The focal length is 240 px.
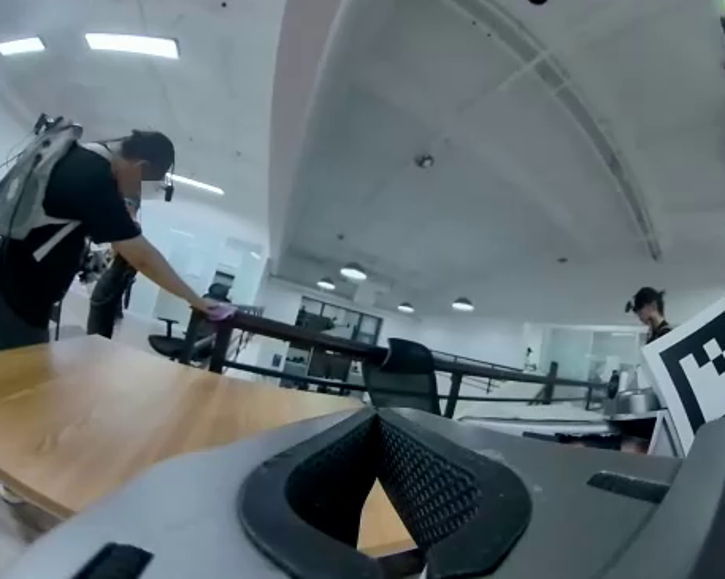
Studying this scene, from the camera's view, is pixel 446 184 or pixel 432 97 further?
pixel 446 184

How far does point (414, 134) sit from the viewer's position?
8.197ft

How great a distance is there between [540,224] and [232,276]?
19.414ft

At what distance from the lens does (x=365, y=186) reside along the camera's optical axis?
3.591 metres

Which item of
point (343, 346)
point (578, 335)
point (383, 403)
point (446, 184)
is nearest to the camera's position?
point (383, 403)

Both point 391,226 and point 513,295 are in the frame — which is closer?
point 391,226

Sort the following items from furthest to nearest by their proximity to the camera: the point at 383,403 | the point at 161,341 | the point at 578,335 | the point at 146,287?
the point at 578,335, the point at 146,287, the point at 161,341, the point at 383,403

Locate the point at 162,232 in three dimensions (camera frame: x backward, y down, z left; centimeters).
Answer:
(-404.2, -116.5, 407.9)

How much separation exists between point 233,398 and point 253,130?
13.286ft

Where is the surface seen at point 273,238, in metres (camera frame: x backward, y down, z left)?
(-3.817, -0.844, 1.476)

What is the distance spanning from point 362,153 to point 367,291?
376.1 centimetres

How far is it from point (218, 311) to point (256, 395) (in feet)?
1.395

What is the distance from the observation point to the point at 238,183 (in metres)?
4.634

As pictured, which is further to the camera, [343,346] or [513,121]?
[513,121]

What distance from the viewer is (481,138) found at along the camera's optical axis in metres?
2.276

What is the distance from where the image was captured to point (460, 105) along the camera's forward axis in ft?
6.528

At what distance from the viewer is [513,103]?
5.694ft

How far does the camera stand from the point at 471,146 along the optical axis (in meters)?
2.424

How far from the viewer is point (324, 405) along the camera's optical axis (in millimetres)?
908

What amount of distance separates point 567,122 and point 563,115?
10.7 cm

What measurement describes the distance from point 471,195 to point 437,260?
205.8cm

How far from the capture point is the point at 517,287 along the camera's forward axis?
16.144 feet

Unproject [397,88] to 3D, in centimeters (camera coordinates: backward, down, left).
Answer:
(-201.1, -206.3, -34.0)
